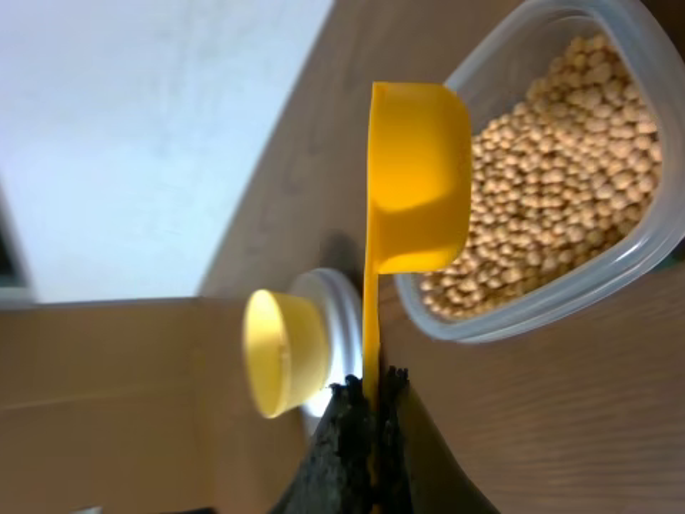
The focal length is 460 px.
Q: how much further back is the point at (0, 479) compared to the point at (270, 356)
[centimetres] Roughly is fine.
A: 44 centimetres
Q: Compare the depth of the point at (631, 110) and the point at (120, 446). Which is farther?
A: the point at (120, 446)
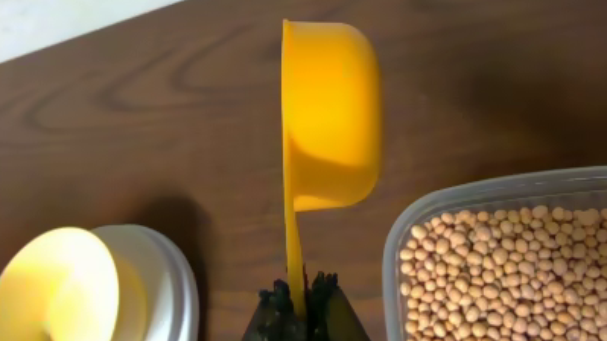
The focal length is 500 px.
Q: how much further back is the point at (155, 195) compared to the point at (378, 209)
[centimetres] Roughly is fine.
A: 8 centimetres
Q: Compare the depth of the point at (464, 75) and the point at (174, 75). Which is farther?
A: the point at (174, 75)
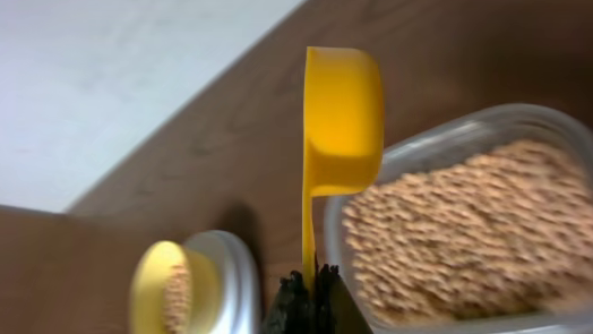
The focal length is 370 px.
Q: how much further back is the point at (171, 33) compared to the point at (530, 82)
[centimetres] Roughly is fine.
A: 25 centimetres
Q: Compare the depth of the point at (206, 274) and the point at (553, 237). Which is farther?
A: the point at (206, 274)
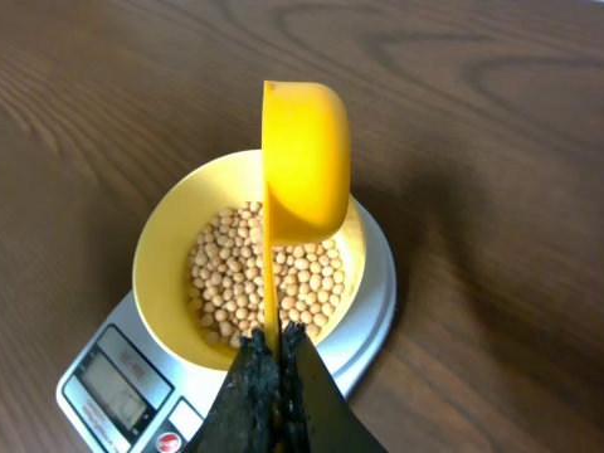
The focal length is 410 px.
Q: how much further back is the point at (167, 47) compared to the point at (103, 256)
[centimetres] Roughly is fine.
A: 11 centimetres
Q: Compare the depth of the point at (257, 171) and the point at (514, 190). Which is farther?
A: the point at (514, 190)
